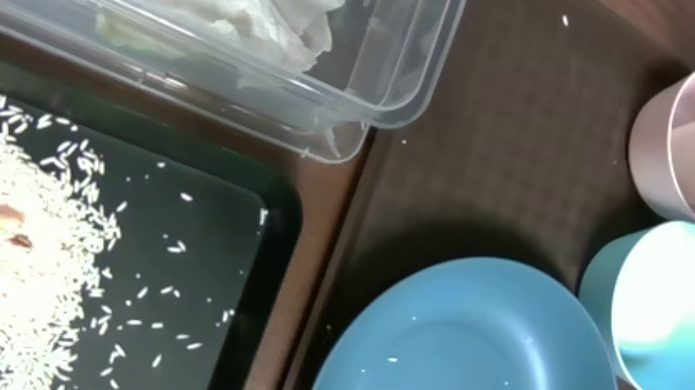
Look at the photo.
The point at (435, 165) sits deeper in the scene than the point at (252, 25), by 0.08 metres.
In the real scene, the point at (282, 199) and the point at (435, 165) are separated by 0.10 metres, point to point.
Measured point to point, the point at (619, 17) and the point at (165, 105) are 0.33 metres apart.
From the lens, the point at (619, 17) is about 0.40 metres away.
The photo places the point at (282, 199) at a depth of 0.30 metres.
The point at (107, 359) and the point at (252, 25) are 0.18 metres apart.
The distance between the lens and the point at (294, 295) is 0.30 metres.
